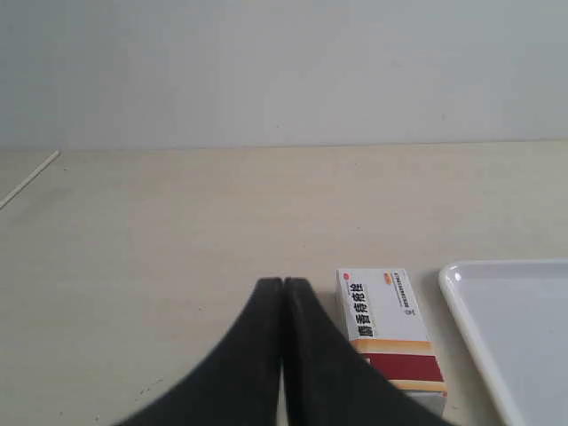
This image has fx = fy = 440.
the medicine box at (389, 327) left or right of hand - right
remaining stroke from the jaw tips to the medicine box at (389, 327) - 16.3 cm
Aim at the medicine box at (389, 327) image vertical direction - down
